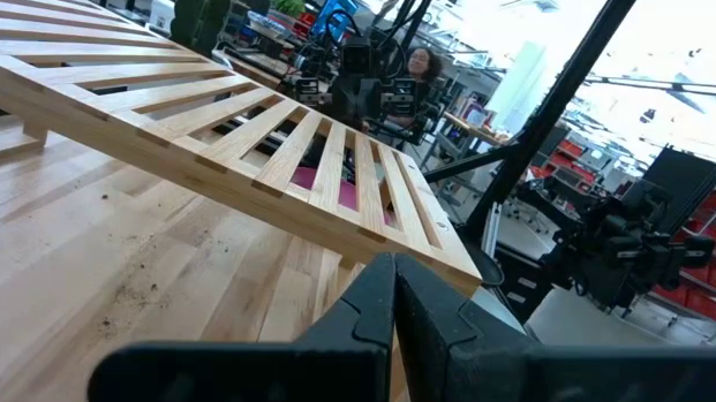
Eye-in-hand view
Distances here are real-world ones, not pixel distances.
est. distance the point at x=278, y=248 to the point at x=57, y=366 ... 267 mm
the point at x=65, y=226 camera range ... 347 mm
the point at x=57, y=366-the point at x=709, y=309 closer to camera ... the point at x=57, y=366
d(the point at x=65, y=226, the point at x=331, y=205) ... 298 mm
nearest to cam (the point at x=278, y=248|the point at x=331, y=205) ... the point at x=331, y=205
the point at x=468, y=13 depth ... 4970 mm
